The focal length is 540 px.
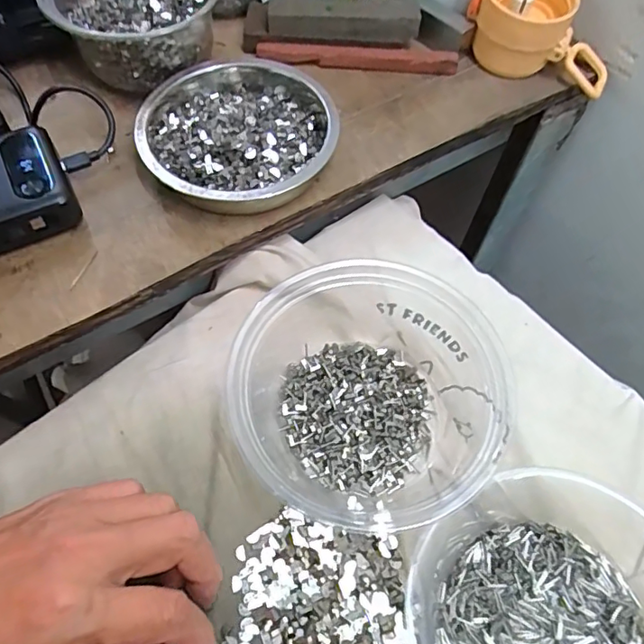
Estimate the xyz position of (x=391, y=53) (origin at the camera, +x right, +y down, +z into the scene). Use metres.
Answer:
(0.051, -0.200, 0.402)

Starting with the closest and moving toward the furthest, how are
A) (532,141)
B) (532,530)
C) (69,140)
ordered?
(532,530), (69,140), (532,141)

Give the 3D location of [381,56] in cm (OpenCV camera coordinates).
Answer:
(4.5, -19.8, 40.3)

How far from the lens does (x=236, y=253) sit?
0.335m

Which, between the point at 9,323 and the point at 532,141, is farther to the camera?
the point at 532,141

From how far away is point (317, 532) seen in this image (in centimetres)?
26.9

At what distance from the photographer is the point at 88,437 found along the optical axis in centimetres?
29.4

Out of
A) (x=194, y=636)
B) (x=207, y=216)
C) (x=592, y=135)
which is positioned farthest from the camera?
(x=592, y=135)

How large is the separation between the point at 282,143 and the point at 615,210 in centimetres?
37.0

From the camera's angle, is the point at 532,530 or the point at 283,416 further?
the point at 283,416

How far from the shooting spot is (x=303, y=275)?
286mm

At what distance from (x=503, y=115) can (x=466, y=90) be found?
3.5 cm

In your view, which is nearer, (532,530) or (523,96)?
(532,530)

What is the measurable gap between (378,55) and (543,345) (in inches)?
9.56

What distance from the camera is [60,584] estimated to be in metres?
0.194

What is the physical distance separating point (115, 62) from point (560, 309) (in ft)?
1.609

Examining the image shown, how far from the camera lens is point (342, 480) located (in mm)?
287

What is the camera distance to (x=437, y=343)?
0.338 m

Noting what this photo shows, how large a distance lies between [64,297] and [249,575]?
0.181 meters

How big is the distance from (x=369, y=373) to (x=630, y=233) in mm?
374

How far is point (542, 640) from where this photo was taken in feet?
0.785

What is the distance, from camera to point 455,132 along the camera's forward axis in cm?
37.2

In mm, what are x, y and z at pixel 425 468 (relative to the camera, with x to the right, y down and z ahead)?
(56, 79, 292)
